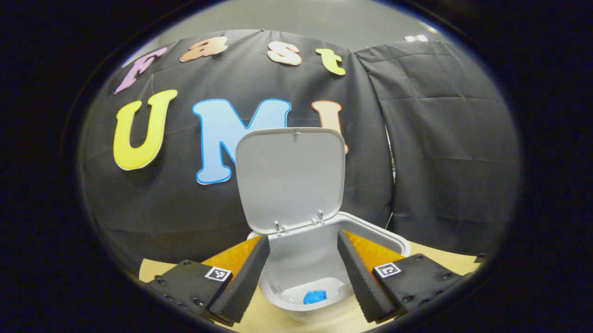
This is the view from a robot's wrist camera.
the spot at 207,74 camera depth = 420 millimetres
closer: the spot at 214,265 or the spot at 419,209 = The spot at 214,265
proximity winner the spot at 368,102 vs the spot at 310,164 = The spot at 310,164
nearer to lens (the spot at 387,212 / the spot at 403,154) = The spot at 403,154
